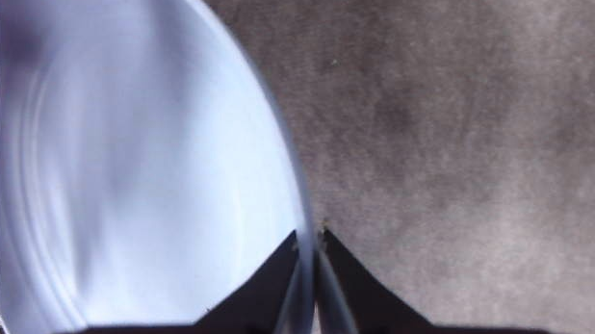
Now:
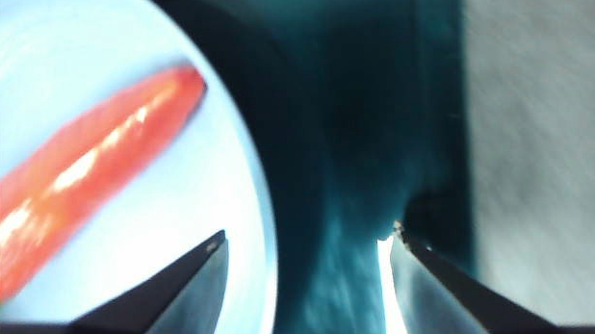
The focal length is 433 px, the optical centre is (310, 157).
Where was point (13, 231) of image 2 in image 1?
out of view
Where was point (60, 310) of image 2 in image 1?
out of view
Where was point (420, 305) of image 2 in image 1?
on the gripper
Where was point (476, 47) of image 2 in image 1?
out of view
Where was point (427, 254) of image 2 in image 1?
on the gripper
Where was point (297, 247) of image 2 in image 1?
out of view
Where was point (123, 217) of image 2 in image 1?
out of view
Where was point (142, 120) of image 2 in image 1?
out of view
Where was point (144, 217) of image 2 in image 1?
out of view
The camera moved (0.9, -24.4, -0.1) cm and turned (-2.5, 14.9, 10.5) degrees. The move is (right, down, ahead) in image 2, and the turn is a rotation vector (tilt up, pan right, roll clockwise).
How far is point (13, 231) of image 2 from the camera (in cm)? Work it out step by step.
In image 1: out of view, so can't triangulate
Depth ≈ 16.8 cm
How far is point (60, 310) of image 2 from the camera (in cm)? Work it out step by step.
In image 1: out of view, so can't triangulate
Depth ≈ 21.3 cm
